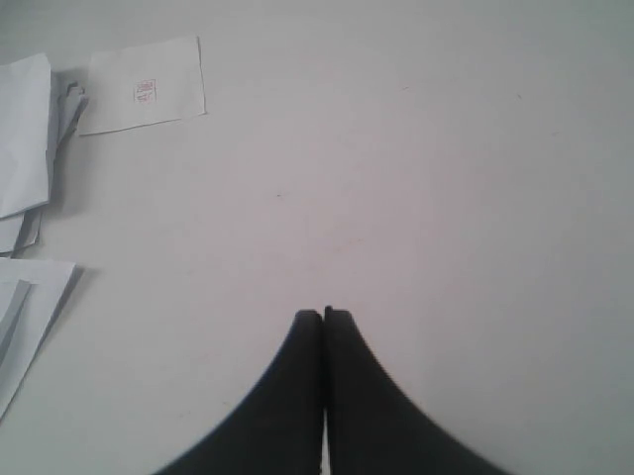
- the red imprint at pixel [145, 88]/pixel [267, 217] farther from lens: The red imprint at pixel [145, 88]
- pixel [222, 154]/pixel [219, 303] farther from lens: Pixel [222, 154]
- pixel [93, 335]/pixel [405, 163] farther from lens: Pixel [405, 163]
